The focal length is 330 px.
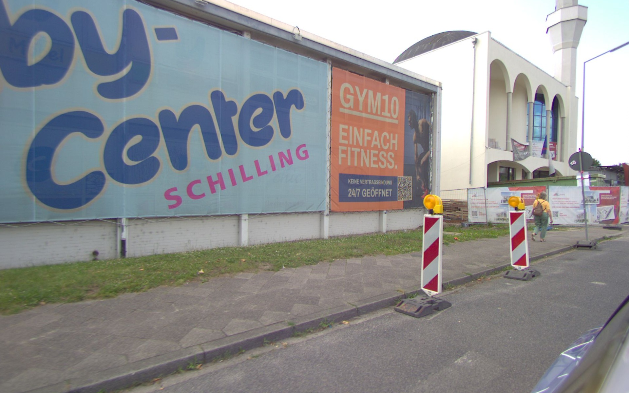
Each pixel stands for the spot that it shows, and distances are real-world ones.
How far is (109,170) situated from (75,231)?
1786 mm

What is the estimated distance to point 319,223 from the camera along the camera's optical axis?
13.8 metres

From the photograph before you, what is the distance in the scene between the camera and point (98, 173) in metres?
8.78

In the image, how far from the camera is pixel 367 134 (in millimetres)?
15002

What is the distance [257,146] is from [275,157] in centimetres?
85

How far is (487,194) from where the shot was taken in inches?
655

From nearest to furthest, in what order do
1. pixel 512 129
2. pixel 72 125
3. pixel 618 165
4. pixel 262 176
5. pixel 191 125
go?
pixel 72 125
pixel 191 125
pixel 262 176
pixel 512 129
pixel 618 165

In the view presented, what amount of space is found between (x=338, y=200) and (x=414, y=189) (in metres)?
5.41

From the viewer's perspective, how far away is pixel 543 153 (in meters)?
31.7

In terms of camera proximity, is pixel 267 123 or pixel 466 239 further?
pixel 267 123

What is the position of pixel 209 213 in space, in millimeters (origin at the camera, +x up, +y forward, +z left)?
(-656, 10609, 3289)

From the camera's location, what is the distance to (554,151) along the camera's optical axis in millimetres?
32180

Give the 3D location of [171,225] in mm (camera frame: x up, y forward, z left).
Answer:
(-989, 10210, 4349)

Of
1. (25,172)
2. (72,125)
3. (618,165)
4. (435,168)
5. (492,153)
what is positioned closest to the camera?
(25,172)

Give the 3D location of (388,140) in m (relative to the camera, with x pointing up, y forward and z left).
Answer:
(2.46, 15.86, -3.79)

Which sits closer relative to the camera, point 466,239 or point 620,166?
point 466,239

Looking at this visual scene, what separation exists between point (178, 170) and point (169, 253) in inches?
98.5

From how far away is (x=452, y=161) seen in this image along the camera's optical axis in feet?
76.3

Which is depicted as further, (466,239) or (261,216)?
(261,216)

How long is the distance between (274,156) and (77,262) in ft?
21.9

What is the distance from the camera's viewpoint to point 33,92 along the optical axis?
25.9 ft

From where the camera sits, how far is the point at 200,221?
1073cm

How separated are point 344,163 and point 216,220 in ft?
19.7
